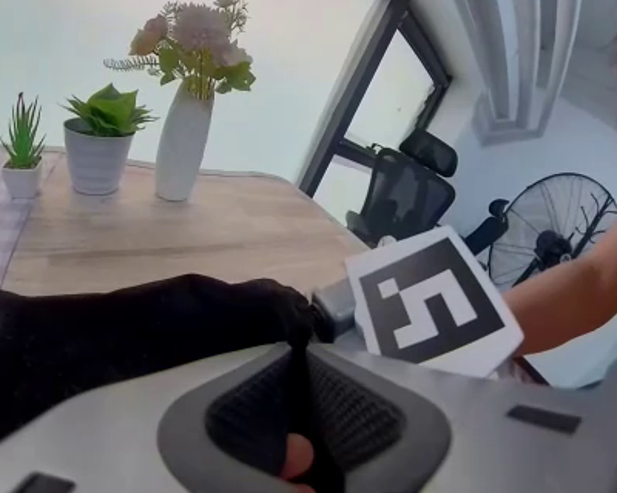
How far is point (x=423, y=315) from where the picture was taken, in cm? I'd estimate 9.3 centimetres.
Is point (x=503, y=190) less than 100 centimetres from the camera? No.
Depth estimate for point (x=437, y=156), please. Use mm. Maybe 1149 millimetres.
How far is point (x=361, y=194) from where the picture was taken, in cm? 178.7 centimetres.
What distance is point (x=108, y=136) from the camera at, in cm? That's 23.1 centimetres.
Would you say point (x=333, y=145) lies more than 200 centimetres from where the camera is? No.
